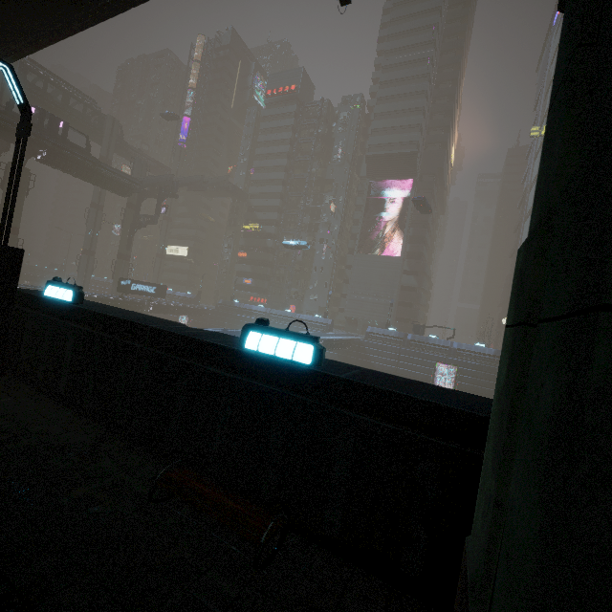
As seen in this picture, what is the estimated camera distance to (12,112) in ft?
113

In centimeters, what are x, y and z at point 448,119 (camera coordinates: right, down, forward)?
(2654, -3471, 5681)

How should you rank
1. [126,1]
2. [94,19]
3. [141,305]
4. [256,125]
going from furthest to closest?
[256,125]
[141,305]
[94,19]
[126,1]

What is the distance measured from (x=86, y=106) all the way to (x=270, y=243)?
4102 centimetres

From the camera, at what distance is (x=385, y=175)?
189 ft

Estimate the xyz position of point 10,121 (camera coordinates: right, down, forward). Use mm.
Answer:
(-33019, -20604, 34250)

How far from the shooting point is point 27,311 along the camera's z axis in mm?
7172

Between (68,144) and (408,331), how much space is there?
2302 inches

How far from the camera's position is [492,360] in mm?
38812

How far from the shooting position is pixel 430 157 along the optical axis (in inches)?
2269

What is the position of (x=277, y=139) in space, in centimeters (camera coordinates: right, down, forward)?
(-627, -3708, 6800)

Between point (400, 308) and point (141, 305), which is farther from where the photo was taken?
point (400, 308)

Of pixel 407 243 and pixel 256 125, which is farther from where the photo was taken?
pixel 256 125

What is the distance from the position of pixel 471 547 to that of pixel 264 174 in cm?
7420

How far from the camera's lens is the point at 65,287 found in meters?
6.84

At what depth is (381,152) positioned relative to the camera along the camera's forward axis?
5572 centimetres

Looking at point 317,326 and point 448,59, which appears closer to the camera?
point 317,326

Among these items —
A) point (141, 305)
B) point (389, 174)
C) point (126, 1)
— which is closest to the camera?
point (126, 1)

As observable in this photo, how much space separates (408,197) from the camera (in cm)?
7381

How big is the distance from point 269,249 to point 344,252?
18103 millimetres

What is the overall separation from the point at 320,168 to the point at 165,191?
3207 cm

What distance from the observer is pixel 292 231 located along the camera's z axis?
6556 centimetres

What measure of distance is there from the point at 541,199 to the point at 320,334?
38381 mm
